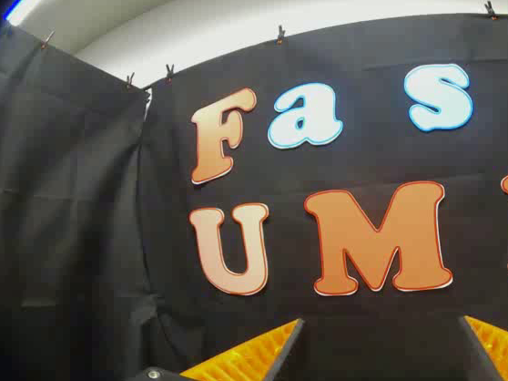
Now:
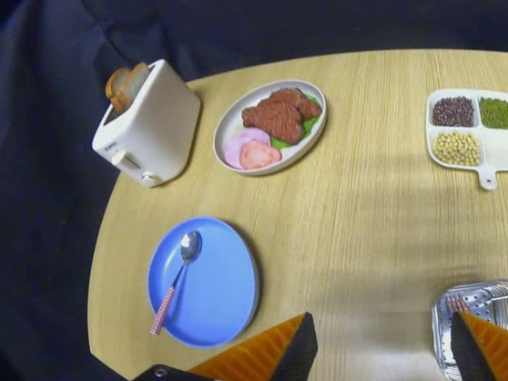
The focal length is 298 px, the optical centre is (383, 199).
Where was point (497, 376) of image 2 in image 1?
on the gripper
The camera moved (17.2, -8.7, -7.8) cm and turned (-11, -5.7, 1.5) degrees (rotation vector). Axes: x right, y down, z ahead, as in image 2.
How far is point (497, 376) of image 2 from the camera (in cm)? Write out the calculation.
In image 1: it moves with the camera, so can't triangulate
Depth ≈ 8.2 cm
